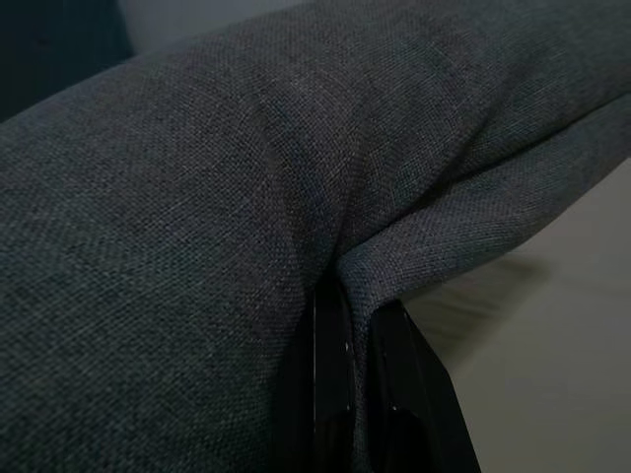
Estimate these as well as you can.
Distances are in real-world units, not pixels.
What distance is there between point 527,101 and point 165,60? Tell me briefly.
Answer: Close to 0.090 m.
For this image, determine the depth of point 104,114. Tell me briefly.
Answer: 0.071 m, roughly.
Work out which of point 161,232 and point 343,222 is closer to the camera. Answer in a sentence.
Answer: The nearer one is point 161,232.
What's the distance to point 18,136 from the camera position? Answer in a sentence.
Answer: That's 0.068 m.
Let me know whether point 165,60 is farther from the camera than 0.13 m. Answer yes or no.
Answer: no
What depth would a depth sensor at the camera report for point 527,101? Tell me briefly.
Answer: Roughly 0.106 m from the viewpoint.
